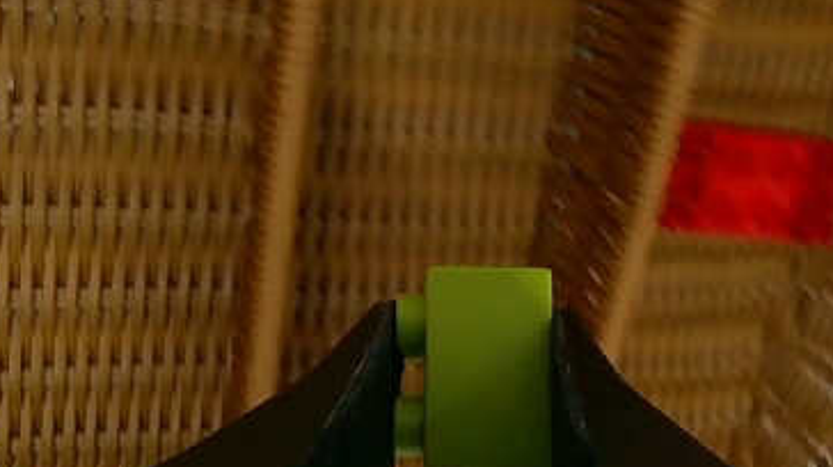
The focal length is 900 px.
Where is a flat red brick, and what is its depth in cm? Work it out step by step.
Position in the image: (760, 179)
Opposite edges: (751, 239), (764, 132)
Span in pixels = √((764 − 751)² + (239 − 132)²) = 108 px
Physical span ≈ 3.3 cm
Depth = focal length × physical span / span in pixels = 900 × 3.3 / 108 = 27.5 cm
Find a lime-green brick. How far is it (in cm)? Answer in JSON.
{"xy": [488, 374], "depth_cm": 13.4}
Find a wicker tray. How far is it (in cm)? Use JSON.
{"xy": [58, 3], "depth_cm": 21.6}
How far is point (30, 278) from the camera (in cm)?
23.7
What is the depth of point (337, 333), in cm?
26.7
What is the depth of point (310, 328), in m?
0.26
